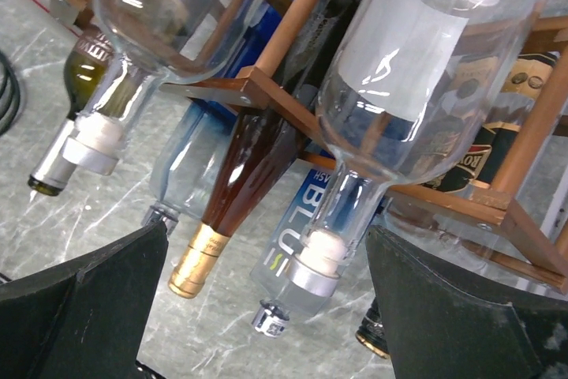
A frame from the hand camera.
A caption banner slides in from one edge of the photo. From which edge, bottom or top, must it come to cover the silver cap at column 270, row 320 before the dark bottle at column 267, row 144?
bottom

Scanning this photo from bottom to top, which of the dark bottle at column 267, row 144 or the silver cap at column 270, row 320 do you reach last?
the dark bottle

